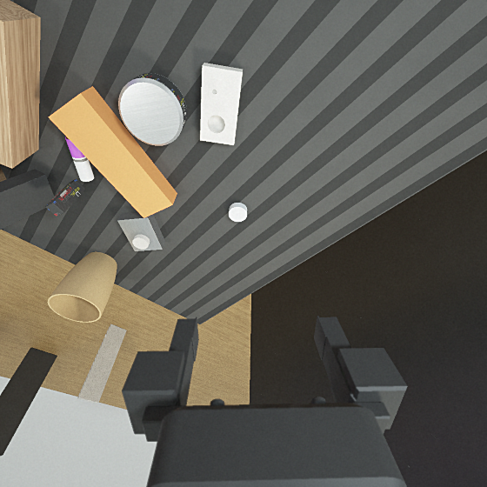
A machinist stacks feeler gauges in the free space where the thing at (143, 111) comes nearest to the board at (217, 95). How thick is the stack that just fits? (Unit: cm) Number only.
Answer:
2.1
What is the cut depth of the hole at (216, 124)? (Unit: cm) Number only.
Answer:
1.2
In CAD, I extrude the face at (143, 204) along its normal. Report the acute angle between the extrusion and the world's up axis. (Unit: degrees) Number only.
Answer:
0
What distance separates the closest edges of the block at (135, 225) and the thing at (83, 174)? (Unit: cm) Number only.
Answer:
8.0
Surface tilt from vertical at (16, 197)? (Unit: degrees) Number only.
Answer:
26
